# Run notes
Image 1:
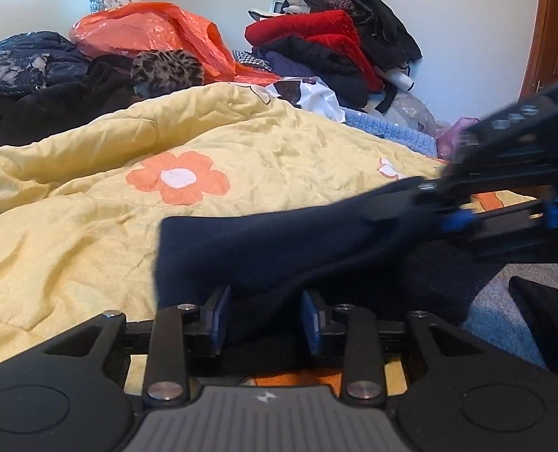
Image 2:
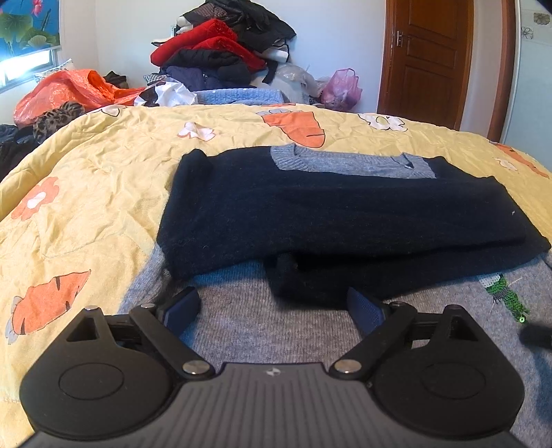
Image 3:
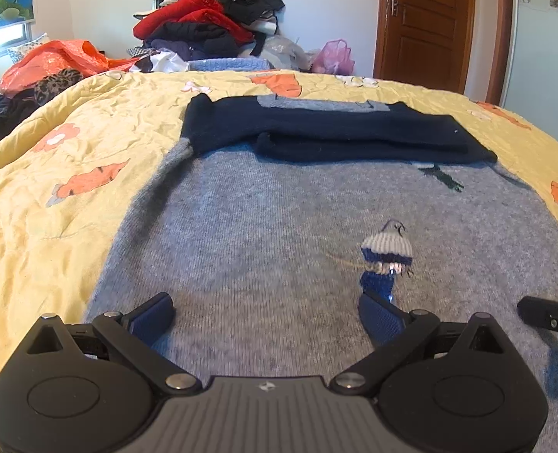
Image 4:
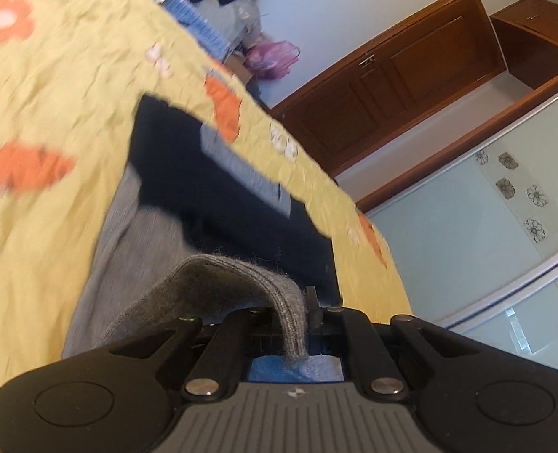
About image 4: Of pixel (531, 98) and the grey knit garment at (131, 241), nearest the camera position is the grey knit garment at (131, 241).
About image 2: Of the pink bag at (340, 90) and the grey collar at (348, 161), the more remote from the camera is the pink bag.
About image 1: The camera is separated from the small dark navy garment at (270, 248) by 15.2 cm.
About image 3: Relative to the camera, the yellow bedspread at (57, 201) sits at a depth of 20.7 cm.
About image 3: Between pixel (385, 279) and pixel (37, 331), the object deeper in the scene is pixel (385, 279).
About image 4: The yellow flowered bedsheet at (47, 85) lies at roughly 22.5 cm from the camera.
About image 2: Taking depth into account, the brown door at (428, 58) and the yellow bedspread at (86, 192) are 245.3 cm apart.
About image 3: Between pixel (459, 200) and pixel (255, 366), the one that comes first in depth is pixel (255, 366).
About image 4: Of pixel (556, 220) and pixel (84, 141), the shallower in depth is pixel (84, 141).
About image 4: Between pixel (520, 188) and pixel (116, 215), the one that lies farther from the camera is pixel (520, 188).
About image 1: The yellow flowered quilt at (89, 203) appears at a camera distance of 21.5 cm.
